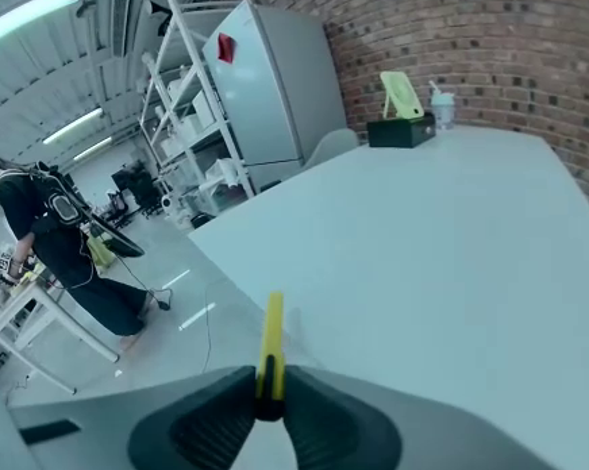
Give the pixel coordinates of a white table. -> (447, 253)
How far is the point at (369, 274) from where the picture was taken? Reply in plain English. -> The distance between the lens and the point at (369, 274) is 0.189 metres.
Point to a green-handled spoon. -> I don't see any green-handled spoon in this image.
Give me the range from the camera to the black box. Reply in plain English. -> The camera depth at the black box is 0.529 metres.
